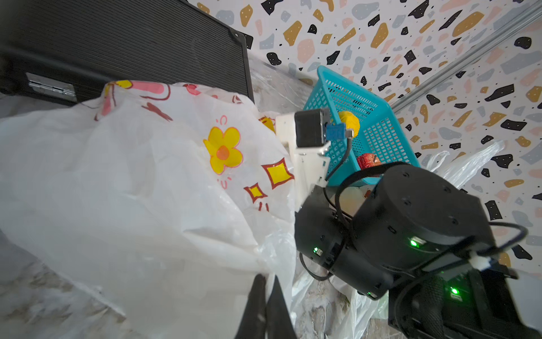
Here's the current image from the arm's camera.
At what distance from the camera does the spot at (266, 91) appear in centimeters?
43.6 cm

From the camera, how far is the spot at (486, 16) in centimeters?
50.9 cm

State how much farther from the camera the spot at (64, 21) is than the spot at (448, 221). [centimeters]
7.2 cm

Quick one: the spot at (87, 316) or the spot at (186, 77), which is farther out from the camera?
the spot at (186, 77)

the depth at the spot at (423, 156) in centimeters?
69.5 cm

How far is the spot at (423, 156) located from the spot at (266, 91) in centimeters?
64.1 cm

